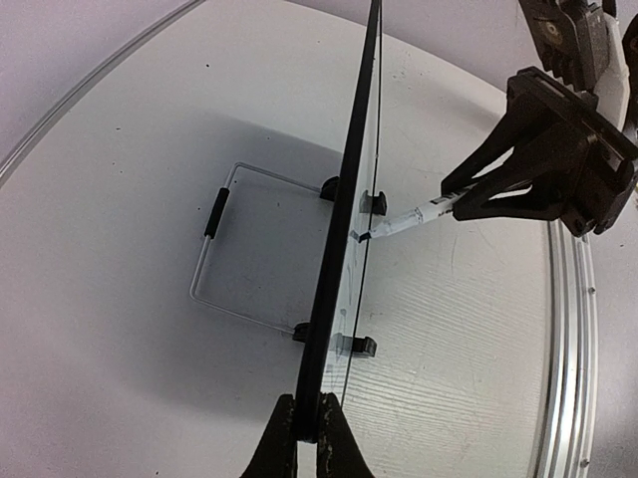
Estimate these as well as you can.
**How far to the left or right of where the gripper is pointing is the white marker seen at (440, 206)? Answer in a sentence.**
The left/right gap between the gripper fingers and the white marker seen at (440, 206) measures 69 mm to the right.

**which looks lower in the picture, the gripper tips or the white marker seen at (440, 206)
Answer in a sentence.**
The gripper tips are lower in the picture.

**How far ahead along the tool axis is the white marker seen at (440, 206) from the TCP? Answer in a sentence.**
The along-axis distance from the fingertips to the white marker seen at (440, 206) works out to 100 mm.

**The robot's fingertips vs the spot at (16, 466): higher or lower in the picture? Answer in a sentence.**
The robot's fingertips are higher in the picture.

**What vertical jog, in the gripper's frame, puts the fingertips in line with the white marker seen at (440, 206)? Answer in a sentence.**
The up/down offset of the white marker seen at (440, 206) from the tool axis, in the end effector's frame, is 26 mm up.

